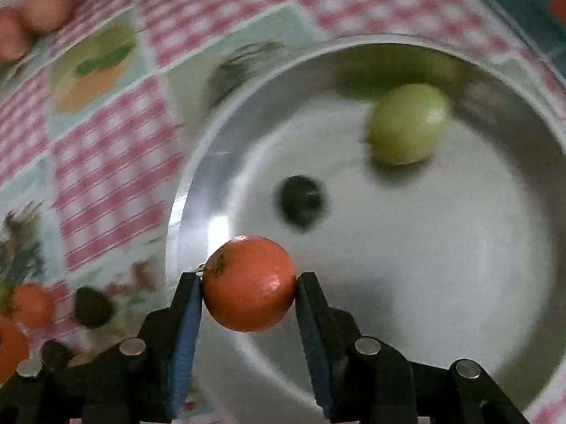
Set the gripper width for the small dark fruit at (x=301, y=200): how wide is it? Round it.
Roughly 0.03 meters.
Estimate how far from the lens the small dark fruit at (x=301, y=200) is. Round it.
Roughly 0.18 meters.
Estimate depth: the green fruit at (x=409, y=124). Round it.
It's about 0.15 meters away.
